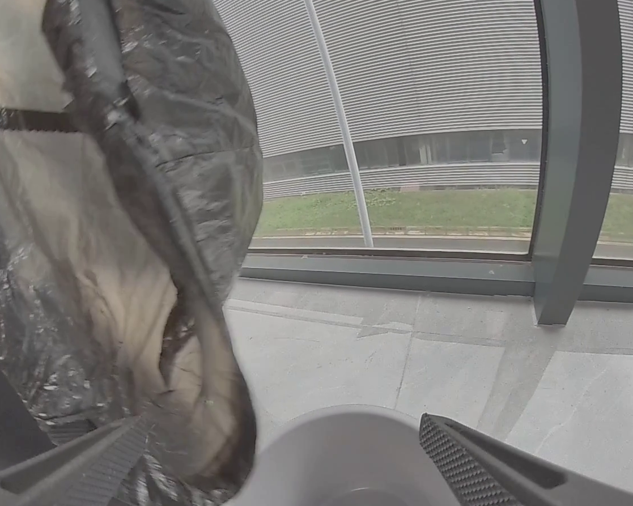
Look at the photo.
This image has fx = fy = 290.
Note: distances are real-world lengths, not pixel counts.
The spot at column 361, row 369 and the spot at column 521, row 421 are 31.0 cm apart.
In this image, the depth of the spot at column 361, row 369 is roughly 56.4 cm.
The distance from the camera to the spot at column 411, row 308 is 66.3 cm.
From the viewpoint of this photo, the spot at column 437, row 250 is 70.9 cm away.
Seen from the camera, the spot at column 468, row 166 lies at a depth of 55.6 cm.
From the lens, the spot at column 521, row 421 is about 39.2 cm away.
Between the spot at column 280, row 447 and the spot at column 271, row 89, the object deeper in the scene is the spot at column 271, row 89.
